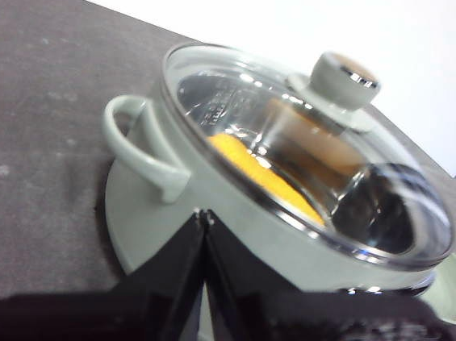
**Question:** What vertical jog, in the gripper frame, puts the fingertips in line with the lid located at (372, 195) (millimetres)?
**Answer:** Down by 83 millimeters.

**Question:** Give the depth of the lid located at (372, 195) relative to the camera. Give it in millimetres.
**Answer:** 327 millimeters.

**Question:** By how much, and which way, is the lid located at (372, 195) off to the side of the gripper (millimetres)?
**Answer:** Right by 149 millimeters.

